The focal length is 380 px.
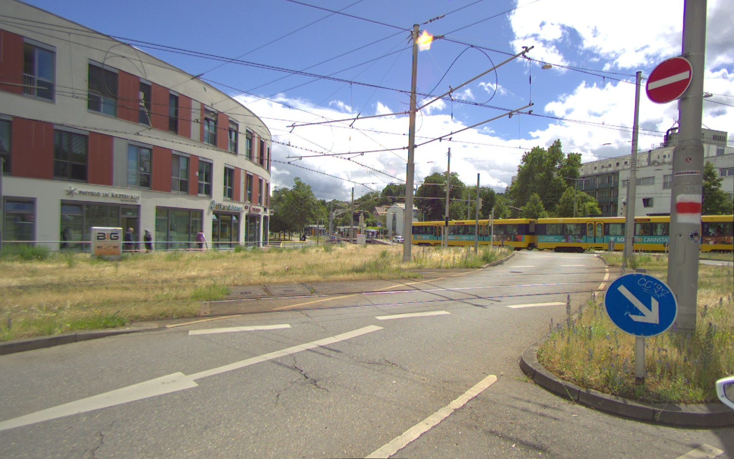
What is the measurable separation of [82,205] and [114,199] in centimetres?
173

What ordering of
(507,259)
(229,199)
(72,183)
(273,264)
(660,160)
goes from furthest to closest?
(660,160) > (229,199) > (72,183) > (507,259) > (273,264)

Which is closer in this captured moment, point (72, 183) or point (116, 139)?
point (72, 183)

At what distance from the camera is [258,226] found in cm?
4058

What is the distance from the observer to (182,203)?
27.7 metres

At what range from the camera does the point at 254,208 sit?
38784 mm

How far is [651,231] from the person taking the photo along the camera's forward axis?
34699 mm

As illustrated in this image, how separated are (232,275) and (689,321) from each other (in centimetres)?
1089

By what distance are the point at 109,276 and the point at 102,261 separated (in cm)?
514

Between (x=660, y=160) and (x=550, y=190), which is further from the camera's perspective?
(x=550, y=190)

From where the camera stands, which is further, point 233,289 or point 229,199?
point 229,199

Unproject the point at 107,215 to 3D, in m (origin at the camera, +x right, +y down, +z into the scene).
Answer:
(-33.95, -2.06, 48.66)

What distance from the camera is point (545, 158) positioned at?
2986 inches

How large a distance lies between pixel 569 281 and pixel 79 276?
47.6ft

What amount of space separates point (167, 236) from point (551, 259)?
81.8 feet

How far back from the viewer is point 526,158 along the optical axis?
259 feet

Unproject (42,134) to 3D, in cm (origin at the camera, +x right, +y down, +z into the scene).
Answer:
(-1739, -499, 1998)

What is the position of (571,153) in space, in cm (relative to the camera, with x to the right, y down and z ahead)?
(4156, -1551, 7743)

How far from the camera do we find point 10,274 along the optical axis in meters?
10.6

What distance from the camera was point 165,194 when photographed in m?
26.3

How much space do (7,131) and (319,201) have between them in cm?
3023

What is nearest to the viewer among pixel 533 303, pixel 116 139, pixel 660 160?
pixel 533 303

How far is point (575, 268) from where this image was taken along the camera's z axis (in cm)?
1553
